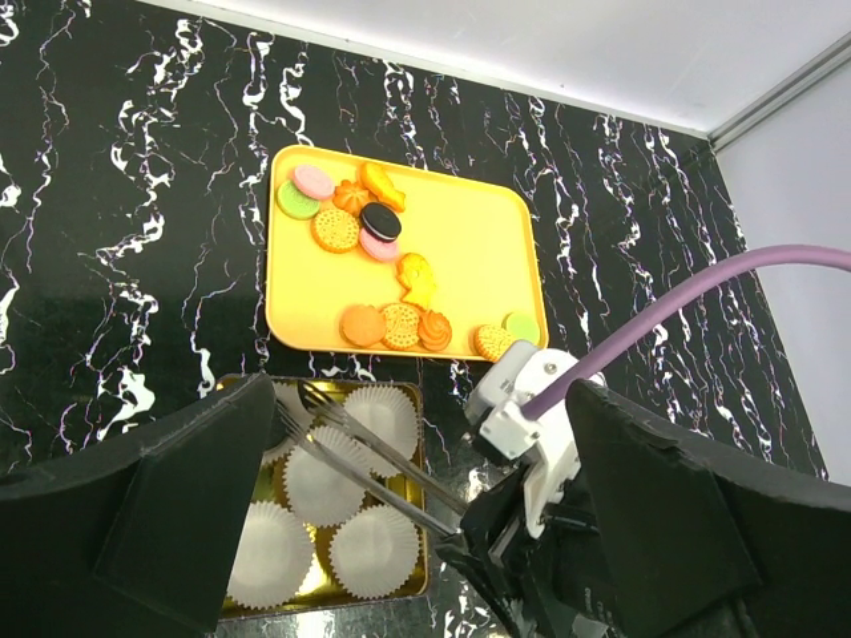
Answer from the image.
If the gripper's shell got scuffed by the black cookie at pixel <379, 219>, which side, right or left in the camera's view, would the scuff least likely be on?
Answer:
right
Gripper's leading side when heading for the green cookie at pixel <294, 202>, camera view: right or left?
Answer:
left
